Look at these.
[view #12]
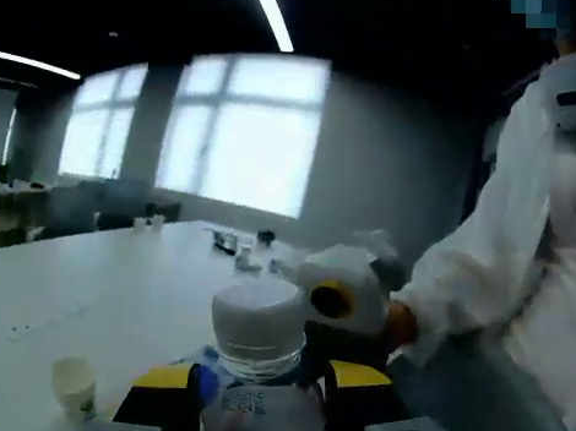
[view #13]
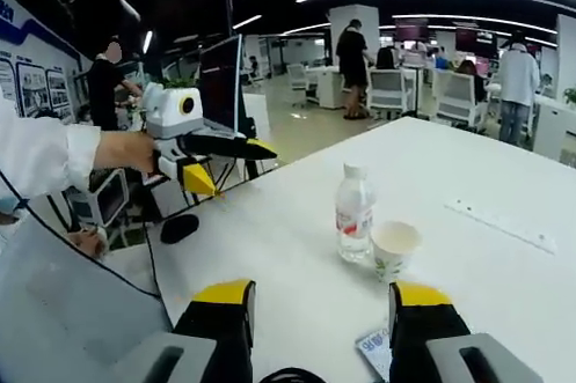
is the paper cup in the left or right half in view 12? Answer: left
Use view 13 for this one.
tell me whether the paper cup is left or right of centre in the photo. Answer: right
